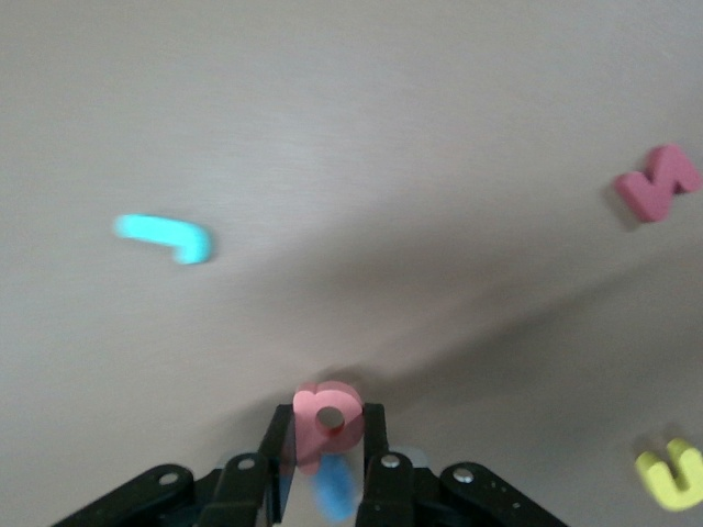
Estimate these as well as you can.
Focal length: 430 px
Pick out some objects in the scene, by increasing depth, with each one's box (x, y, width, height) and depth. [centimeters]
1. blue foam piece: [114, 214, 98, 51], 16.6 cm
2. blue foam piece: [313, 455, 43, 68], 17.2 cm
3. yellow foam letter: [636, 439, 67, 73], 18.2 cm

